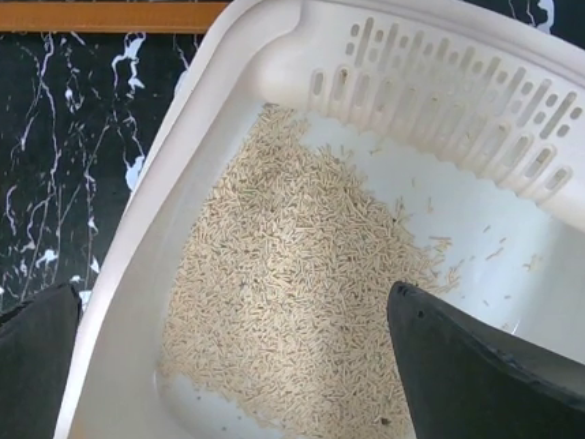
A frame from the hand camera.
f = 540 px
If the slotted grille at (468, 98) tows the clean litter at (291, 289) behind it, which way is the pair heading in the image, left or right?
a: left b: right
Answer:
b
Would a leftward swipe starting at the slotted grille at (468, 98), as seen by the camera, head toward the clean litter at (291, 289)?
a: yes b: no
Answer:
a
